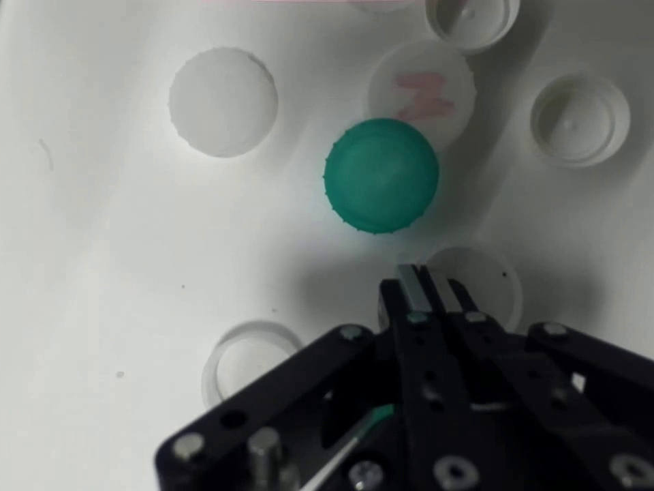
- The white cap located at x=422, y=86 needs to end up where the green cap located at x=382, y=161 is; how far left/right, up/down and forward/back should it go by the camera's axes? (Unit: inches) A rough figure will do.
- 1 in left / 1 in down / 0 in back
- Is the white cap located at x=422, y=86 over 3 in across? Reply YES or NO.
- NO
- Fingers open to 1 in. Is the green cap located at x=382, y=161 too wide for them? Reply YES or NO.
- YES
